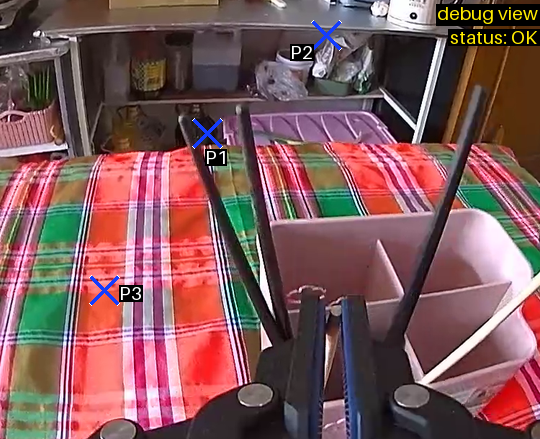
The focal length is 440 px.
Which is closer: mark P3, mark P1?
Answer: mark P3
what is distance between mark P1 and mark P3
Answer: 1.193 m
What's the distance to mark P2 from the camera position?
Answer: 1.413 m
